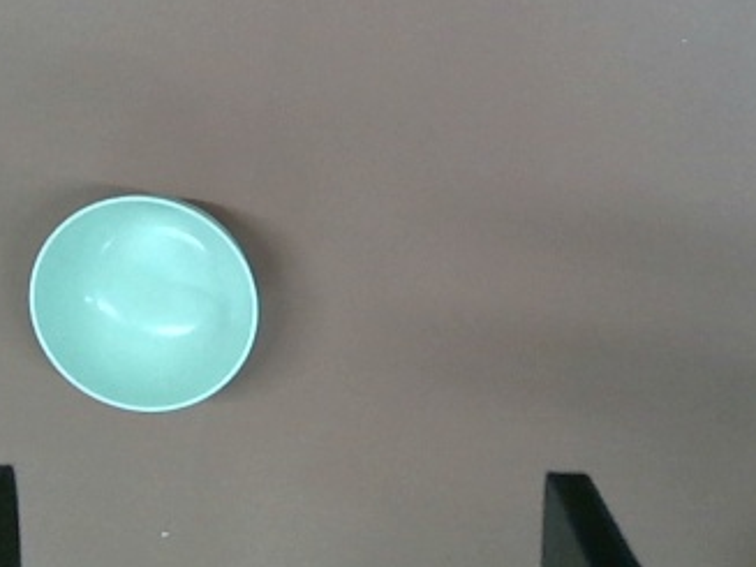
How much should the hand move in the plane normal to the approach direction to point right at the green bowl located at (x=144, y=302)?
left 0.117 m, down 0.076 m
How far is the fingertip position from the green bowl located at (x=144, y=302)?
approximately 0.431 m
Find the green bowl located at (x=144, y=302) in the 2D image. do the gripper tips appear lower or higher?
lower
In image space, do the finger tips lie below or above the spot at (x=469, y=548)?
above
